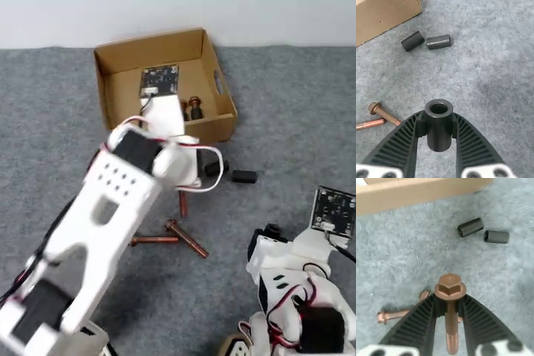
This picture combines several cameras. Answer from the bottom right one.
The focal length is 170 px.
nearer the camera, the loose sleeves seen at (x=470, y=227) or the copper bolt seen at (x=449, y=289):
The copper bolt.
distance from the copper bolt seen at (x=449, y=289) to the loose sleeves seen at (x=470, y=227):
6 in.
